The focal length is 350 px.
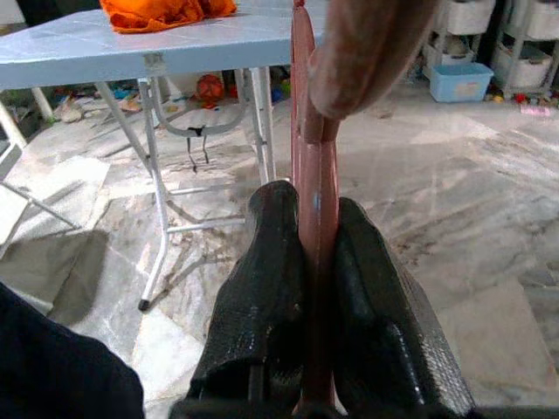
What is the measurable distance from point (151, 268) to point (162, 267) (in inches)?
1.52

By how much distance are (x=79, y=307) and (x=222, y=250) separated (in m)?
0.47

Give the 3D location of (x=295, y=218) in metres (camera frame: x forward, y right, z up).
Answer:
(0.075, 0.003, -0.003)

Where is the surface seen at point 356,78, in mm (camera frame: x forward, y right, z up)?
(72, 15, 26)

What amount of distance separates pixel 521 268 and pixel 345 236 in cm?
124.9

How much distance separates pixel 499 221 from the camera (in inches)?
49.30

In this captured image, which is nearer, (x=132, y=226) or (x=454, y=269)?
(x=454, y=269)

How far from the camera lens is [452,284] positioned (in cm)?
104.6

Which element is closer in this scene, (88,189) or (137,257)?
(137,257)

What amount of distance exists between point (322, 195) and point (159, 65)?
57.0 cm

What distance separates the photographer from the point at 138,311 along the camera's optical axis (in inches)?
41.88

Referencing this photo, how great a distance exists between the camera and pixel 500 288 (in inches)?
40.23

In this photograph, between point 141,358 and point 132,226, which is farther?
point 132,226

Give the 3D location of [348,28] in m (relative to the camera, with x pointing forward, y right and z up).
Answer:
(0.064, 0.012, 0.032)

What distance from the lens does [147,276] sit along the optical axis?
1.17 metres

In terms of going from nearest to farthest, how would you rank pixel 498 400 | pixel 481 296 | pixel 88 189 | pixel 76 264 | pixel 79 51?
1. pixel 79 51
2. pixel 498 400
3. pixel 481 296
4. pixel 76 264
5. pixel 88 189

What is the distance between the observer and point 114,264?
1230mm

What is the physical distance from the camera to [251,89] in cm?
107.0

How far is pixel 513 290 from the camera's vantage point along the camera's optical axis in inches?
39.93

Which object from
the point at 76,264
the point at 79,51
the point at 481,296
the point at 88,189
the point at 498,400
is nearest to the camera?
the point at 79,51

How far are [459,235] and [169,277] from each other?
980 millimetres

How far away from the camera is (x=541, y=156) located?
157.9cm

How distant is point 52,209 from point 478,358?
4.917ft
